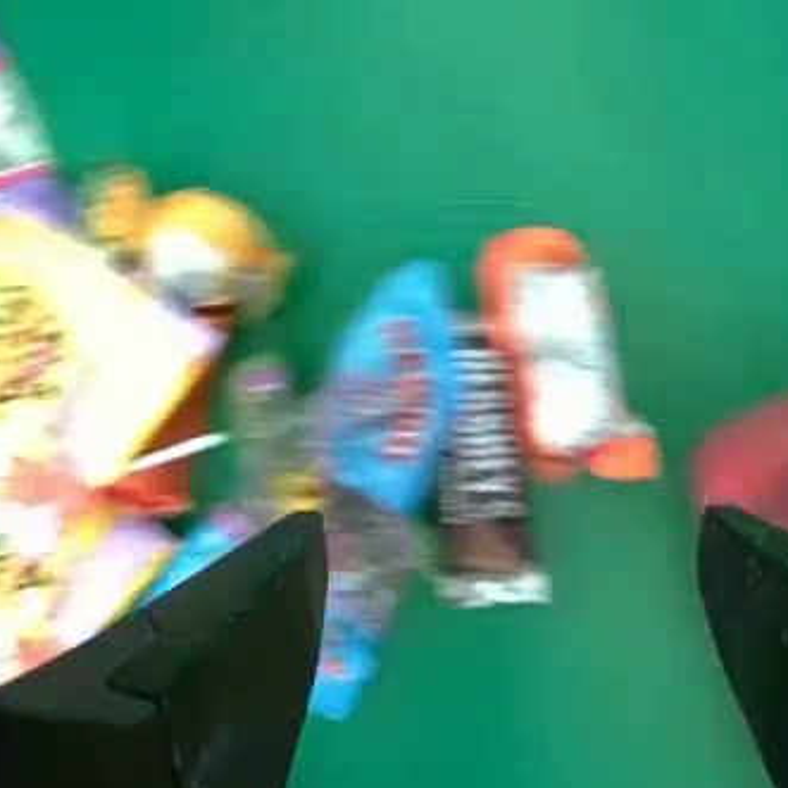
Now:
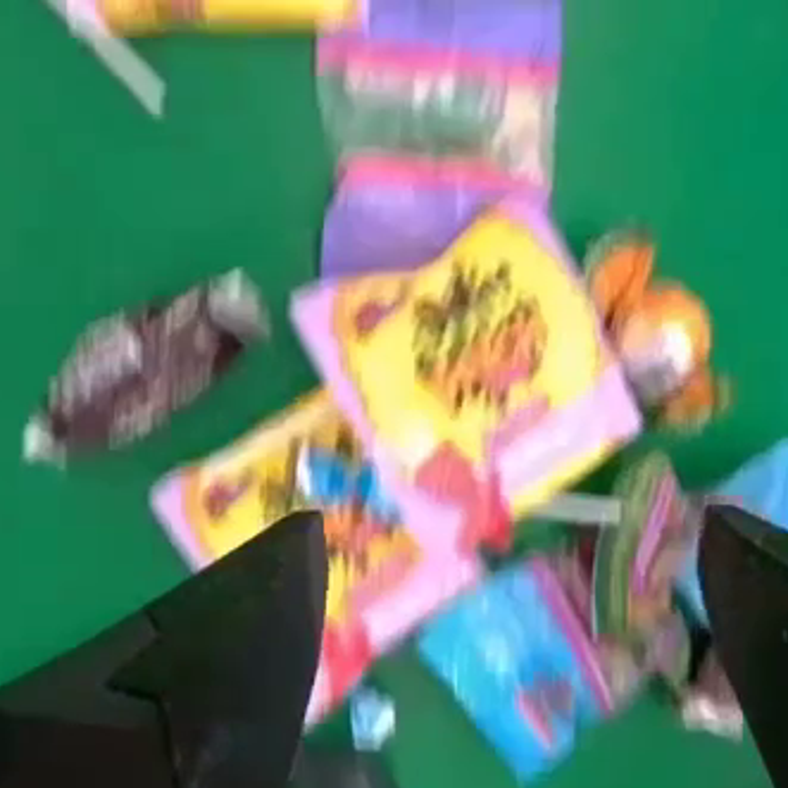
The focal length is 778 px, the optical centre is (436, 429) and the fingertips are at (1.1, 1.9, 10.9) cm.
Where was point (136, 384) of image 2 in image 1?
out of view
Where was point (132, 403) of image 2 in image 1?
out of view
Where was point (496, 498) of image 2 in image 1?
[73, 478]
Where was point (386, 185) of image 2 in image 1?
out of view
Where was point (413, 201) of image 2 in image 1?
out of view
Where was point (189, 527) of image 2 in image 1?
out of view
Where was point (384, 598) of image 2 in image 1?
[71, 600]
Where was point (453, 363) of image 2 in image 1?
out of view
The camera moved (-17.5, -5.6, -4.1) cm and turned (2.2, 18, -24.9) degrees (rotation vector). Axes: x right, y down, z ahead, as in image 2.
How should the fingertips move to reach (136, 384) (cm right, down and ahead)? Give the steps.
Match in image 1: out of view, so can't triangulate
Depth by eye ~ 20.6 cm
Right of the camera = (x - centre x) * depth / focal length = (136 - 436) * 20.6 / 778 = -7.9 cm
Down from the camera = (y - centre y) * depth / focal length = (384 - 429) * 20.6 / 778 = -1.2 cm
From the fingertips = (right, down, depth) - fingertips = (-7.9, -1.2, 20.6) - (1.1, 1.9, 10.9) = (-9.0, -3.1, 9.7) cm
Would the fingertips close on that exact spot? no
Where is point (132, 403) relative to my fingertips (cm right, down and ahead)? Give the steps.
Match in image 1: out of view, so can't triangulate
Depth by eye ~ 20.7 cm
Right of the camera = (x - centre x) * depth / focal length = (132 - 436) * 20.7 / 778 = -8.1 cm
Down from the camera = (y - centre y) * depth / focal length = (403 - 429) * 20.7 / 778 = -0.7 cm
From the fingertips = (right, down, depth) - fingertips = (-8.1, -0.7, 20.7) - (1.1, 1.9, 10.9) = (-9.2, -2.6, 9.8) cm
Would the fingertips close on that exact spot? no
